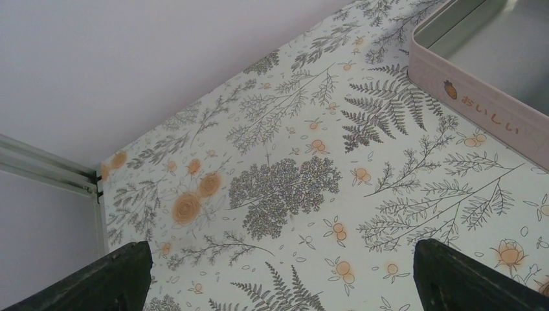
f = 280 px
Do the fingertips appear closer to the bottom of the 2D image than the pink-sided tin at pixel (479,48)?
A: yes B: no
A
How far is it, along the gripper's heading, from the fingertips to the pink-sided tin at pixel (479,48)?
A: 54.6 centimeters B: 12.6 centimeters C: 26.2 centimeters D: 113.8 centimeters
C
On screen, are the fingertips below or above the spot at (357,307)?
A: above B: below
A
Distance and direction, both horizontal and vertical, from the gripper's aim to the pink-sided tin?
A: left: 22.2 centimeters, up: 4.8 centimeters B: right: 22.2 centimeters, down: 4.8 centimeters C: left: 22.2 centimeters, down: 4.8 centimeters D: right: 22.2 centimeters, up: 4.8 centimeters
D
